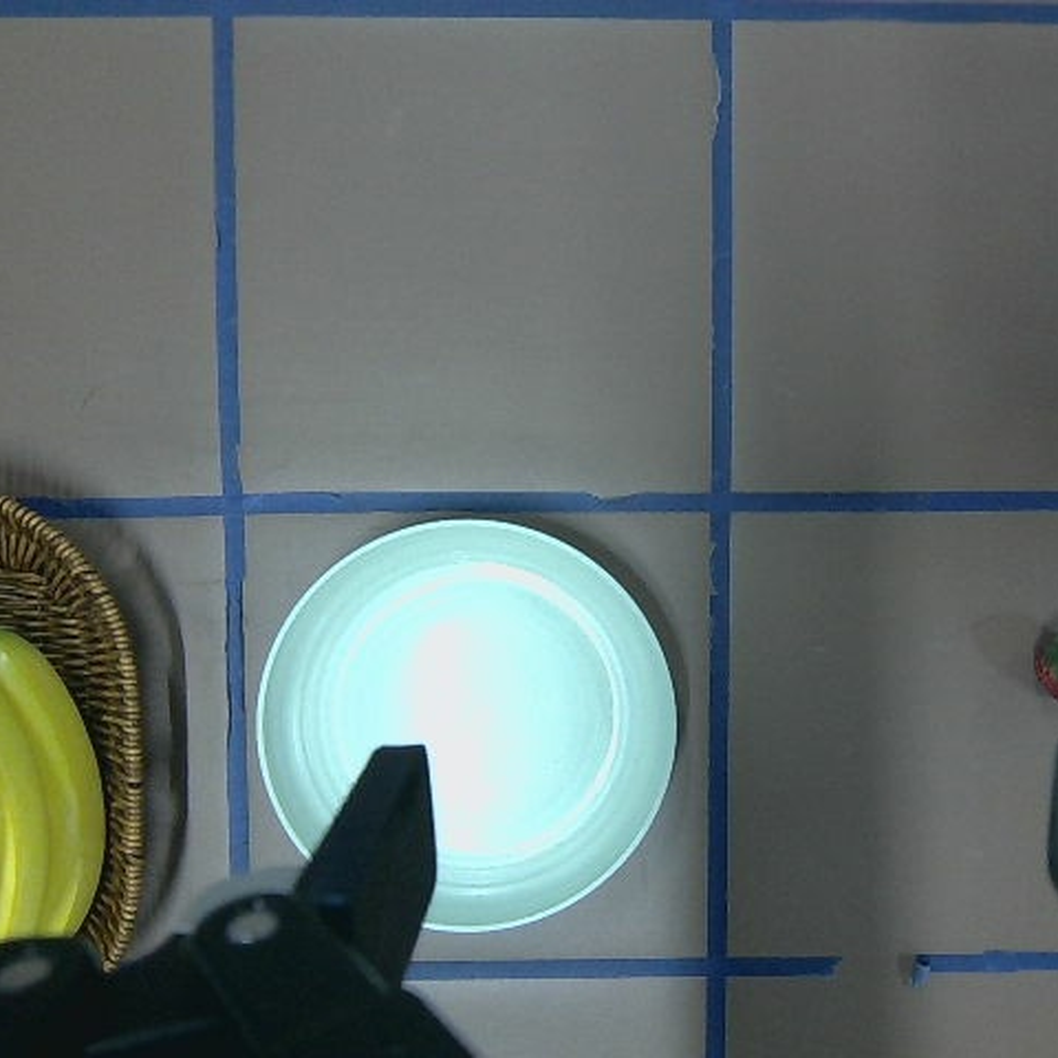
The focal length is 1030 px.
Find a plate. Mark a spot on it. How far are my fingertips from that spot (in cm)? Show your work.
Where the fingertips would meet: at (740, 775), depth ~ 15.9 cm
Plate: at (474, 640), depth ~ 50.2 cm
Forward = object depth - fingertip depth = 50.2 - 15.9 = 34.3 cm
Right of the fingertips ~ -10.4 cm
Down from the fingertips ~ 1.8 cm
Distance = sqrt(forward**2 + right**2 + down**2) = sqrt(34.3**2 + (-10.4)**2 + 1.8**2) = 35.9 cm
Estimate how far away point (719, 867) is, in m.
0.521
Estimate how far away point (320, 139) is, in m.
0.494
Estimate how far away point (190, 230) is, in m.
0.495
